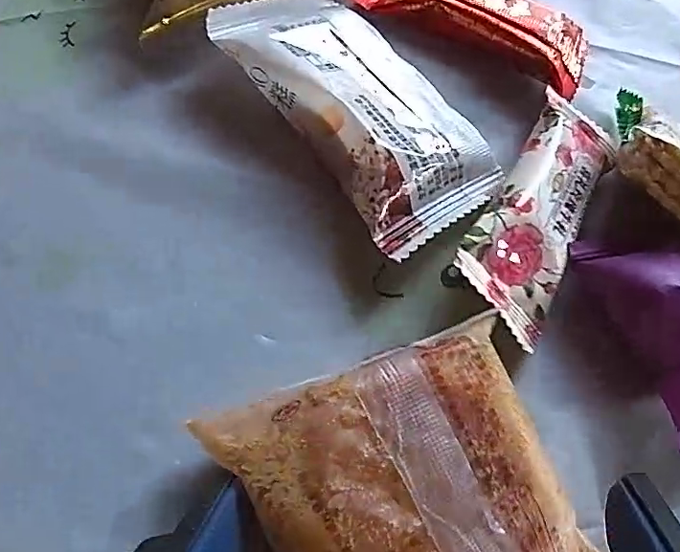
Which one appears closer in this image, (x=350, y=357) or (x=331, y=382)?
(x=331, y=382)

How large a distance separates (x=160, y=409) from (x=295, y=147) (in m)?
0.08

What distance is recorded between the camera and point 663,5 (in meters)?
0.21

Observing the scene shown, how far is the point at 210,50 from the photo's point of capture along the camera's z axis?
0.553 ft

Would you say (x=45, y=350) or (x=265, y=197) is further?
(x=265, y=197)

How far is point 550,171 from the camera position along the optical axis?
14.9 centimetres

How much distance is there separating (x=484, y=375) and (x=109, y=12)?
0.16 metres

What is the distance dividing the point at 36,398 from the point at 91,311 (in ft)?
0.08

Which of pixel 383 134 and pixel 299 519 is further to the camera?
pixel 383 134

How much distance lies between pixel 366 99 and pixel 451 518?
10.6 centimetres

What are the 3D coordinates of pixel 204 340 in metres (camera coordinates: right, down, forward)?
(-0.033, 0.015, 0.138)

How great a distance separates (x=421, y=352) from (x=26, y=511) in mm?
100

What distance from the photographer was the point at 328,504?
0.344 feet

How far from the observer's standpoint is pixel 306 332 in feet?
0.46

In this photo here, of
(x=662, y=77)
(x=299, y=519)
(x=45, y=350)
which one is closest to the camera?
(x=299, y=519)

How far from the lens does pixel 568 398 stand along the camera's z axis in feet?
0.47

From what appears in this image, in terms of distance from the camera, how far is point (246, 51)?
15.2cm

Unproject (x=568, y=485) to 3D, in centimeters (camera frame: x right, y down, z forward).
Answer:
(5.7, 5.3, 13.4)

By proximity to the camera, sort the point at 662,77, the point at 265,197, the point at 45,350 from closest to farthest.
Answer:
the point at 45,350 < the point at 265,197 < the point at 662,77

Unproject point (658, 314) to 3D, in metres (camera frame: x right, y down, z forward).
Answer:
(0.083, 0.009, 0.138)

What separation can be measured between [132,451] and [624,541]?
107 mm

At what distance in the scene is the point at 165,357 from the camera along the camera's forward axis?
135mm

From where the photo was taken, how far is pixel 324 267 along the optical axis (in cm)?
14.8
